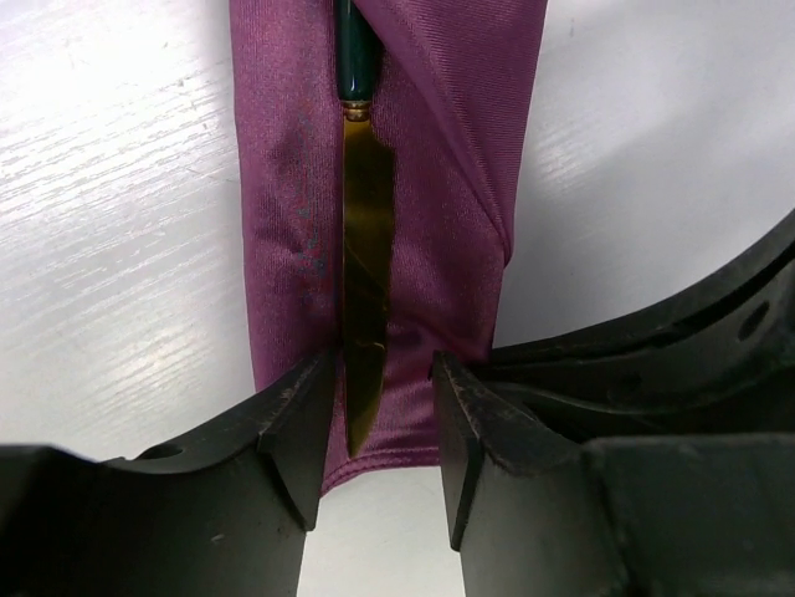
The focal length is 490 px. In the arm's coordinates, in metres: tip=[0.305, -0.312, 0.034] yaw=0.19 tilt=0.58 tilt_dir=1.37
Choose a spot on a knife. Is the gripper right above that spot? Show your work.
Knife: pixel (368, 161)
Spot straight below the gripper: (374, 342)
Error right in the image ≈ 0.000 m
Error up in the image ≈ 0.057 m
Image right, in the arm's axes = (cos(yaw), sin(yaw)) = (cos(0.19), sin(0.19)) = (0.982, 0.189)
Image up, in the arm's axes = (-sin(yaw), cos(yaw)) = (-0.189, 0.982)
Move = error right * image right + error up * image up = 0.000 * (0.982, 0.189) + 0.057 * (-0.189, 0.982) = (-0.011, 0.056) m
New position = tip + move = (0.305, -0.312) + (-0.011, 0.056) = (0.294, -0.256) m
Distance to move = sqrt((-0.011)^2 + 0.056^2) = 0.057 m
Lined up (within 0.02 m)? 0.057 >= 0.02, so no
